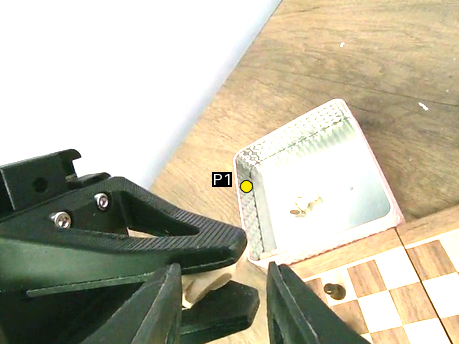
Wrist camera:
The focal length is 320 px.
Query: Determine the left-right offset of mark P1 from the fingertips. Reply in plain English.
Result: From here, 0.035 m right.
